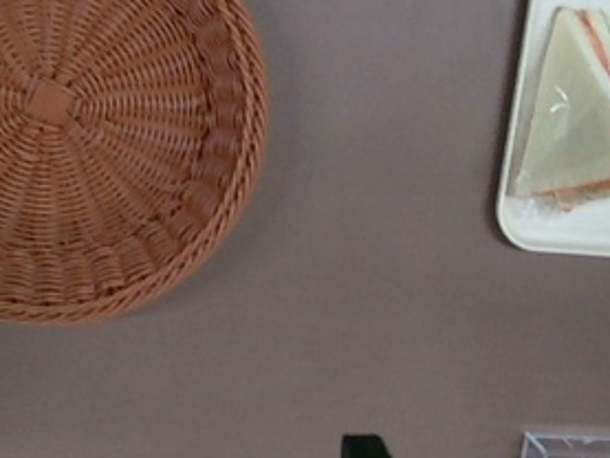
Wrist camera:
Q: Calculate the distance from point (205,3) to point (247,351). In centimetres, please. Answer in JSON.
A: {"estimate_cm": 26.8}
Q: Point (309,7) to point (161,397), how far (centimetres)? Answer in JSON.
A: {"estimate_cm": 31.5}
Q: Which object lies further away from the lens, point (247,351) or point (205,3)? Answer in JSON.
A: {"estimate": "point (247,351)"}
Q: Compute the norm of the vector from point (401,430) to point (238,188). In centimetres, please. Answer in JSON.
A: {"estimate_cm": 25.7}
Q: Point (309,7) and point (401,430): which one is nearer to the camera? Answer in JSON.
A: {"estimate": "point (309,7)"}
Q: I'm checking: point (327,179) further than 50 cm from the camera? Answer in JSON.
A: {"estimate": true}
